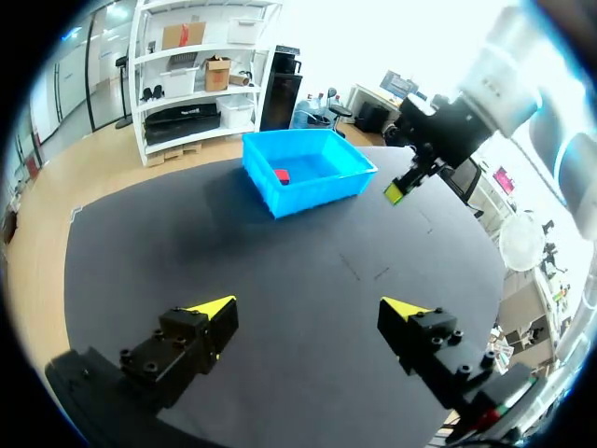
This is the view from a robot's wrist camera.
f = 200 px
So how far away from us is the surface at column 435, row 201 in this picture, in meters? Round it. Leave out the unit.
0.53
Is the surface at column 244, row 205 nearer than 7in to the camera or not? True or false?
false
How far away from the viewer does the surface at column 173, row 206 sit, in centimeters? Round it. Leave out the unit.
28
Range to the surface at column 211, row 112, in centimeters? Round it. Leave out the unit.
139
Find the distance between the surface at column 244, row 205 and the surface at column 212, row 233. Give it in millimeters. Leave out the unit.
77
